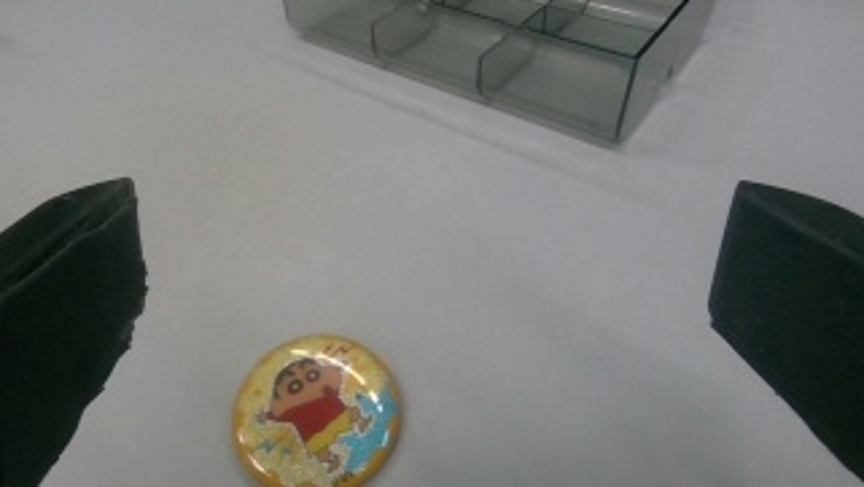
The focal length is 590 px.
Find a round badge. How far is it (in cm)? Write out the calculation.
Position in the image: (316, 415)
Edge pixels: (235, 413), (399, 413)
Apparent size = 399 − 235 = 164 px
Real size ≈ 4.3 cm
Distance from the camera = focal length × real size ÷ apparent size = 590 × 4.3 ÷ 164 = 15.5 cm
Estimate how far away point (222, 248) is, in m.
0.206
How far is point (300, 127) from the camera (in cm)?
26.1
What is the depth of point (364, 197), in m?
0.222
